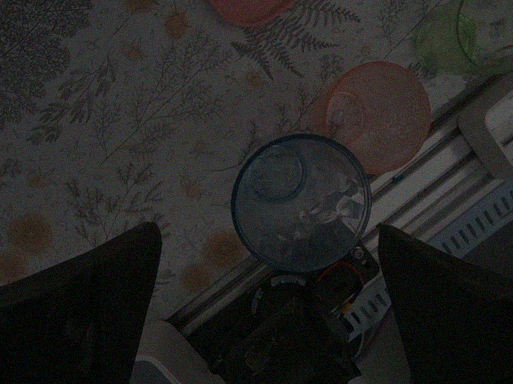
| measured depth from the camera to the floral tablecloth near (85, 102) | 323 millimeters |
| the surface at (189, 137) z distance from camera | 335 millimeters |
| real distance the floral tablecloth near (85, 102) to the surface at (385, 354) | 399 millimeters |
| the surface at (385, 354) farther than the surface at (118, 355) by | 285 millimeters |
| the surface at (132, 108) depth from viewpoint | 326 millimeters |
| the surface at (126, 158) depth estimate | 335 millimeters |
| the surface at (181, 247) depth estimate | 355 millimeters |
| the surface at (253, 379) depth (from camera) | 241 millimeters |
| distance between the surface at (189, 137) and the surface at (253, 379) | 208 millimeters |
